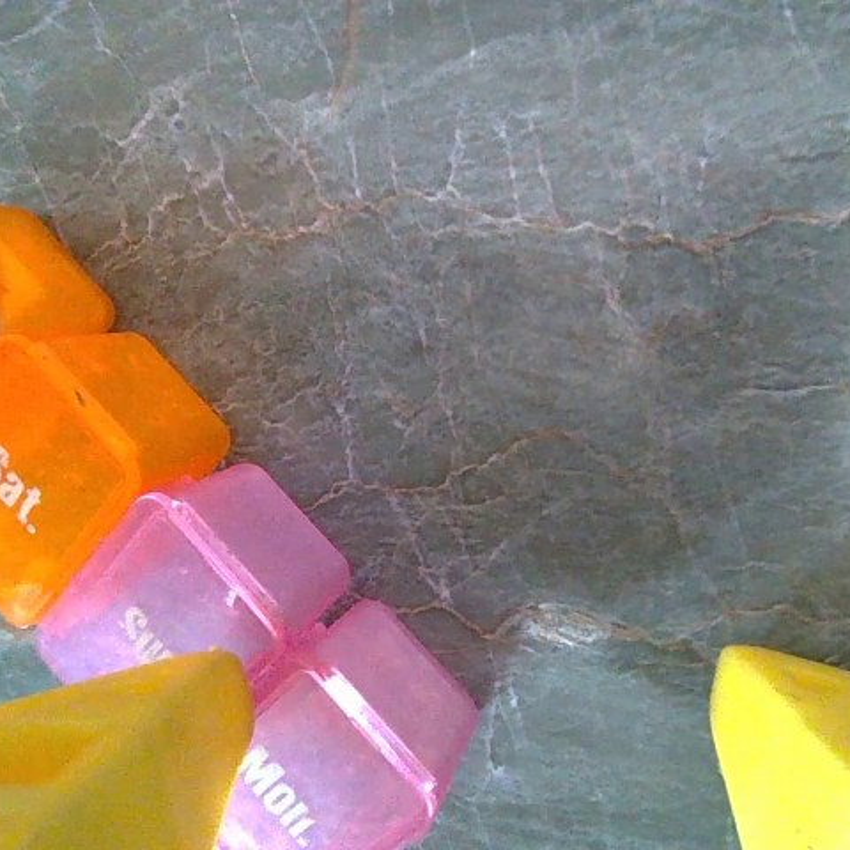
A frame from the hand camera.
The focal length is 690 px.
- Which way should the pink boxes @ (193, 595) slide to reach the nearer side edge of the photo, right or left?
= left
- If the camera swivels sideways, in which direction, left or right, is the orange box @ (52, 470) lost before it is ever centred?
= right
